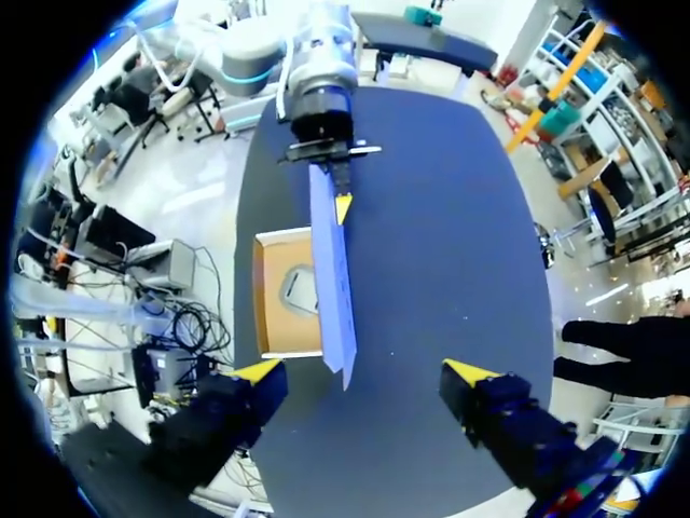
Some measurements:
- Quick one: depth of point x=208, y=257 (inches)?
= 40.1
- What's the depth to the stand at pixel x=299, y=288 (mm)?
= 371
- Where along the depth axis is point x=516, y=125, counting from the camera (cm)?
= 149.7
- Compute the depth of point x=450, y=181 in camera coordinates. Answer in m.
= 0.449
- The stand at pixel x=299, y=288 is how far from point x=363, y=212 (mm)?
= 184
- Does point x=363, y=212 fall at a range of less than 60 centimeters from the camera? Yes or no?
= yes
